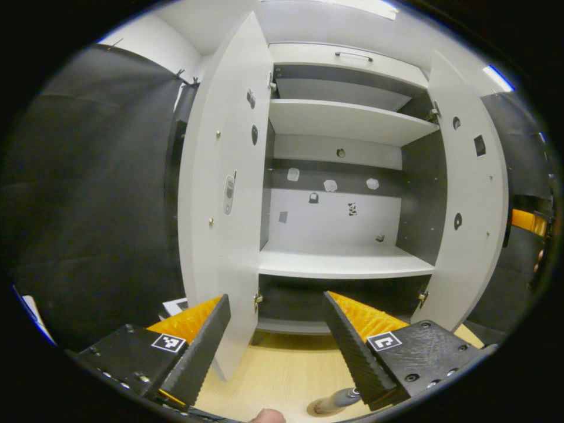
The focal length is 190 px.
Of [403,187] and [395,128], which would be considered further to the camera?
[403,187]

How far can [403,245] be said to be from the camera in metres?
0.56

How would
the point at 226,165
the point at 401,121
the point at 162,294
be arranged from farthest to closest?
the point at 162,294, the point at 401,121, the point at 226,165

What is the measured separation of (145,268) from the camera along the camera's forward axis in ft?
2.28

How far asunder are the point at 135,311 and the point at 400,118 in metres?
1.35

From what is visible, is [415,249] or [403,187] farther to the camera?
[403,187]

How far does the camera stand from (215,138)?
15.8 centimetres

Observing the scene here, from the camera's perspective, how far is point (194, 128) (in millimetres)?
128

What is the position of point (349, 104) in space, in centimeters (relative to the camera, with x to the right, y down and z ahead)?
(16.9, -30.3, 37.7)

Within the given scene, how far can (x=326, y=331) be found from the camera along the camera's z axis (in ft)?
1.21

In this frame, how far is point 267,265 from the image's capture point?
40.3 centimetres

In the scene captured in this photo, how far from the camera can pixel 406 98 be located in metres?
0.44

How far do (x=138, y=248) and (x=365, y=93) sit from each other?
118.2 cm

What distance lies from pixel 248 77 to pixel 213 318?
0.33 m

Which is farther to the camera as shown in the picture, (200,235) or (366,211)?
(366,211)

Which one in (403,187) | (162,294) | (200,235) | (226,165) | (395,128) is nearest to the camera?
(200,235)

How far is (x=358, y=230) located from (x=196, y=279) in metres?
0.61

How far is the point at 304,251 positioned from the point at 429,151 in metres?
0.53

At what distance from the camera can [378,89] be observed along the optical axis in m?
0.43

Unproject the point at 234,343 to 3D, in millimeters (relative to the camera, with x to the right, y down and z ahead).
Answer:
(-76, 243, 227)

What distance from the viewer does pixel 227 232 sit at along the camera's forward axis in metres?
0.21

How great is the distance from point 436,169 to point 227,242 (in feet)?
1.85

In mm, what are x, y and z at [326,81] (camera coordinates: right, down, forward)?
(147, -474, 455)
